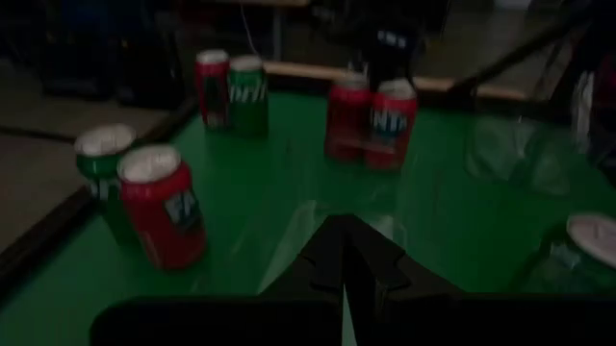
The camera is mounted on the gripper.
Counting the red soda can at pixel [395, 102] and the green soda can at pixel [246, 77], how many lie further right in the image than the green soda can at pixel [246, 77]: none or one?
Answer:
One.
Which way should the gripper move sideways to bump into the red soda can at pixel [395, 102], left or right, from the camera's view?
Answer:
Right.
